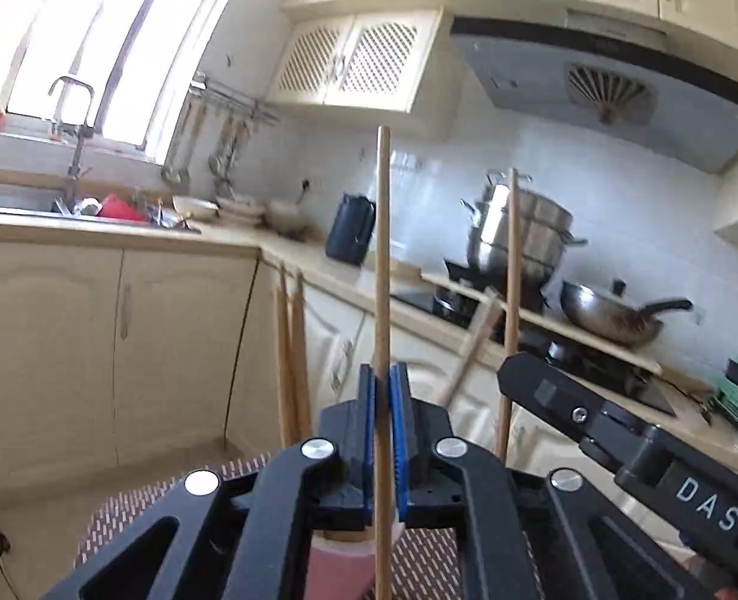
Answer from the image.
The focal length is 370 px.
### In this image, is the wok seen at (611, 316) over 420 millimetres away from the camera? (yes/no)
Yes.

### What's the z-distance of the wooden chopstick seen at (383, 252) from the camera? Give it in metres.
0.152 metres, roughly.

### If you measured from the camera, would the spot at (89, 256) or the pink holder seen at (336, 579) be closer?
It looks like the pink holder seen at (336, 579) is nearer.

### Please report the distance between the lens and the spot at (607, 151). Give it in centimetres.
It's 103.2 centimetres away.

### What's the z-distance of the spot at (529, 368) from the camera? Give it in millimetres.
The spot at (529, 368) sits about 133 millimetres away.

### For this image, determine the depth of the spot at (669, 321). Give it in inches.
37.2 inches or so.

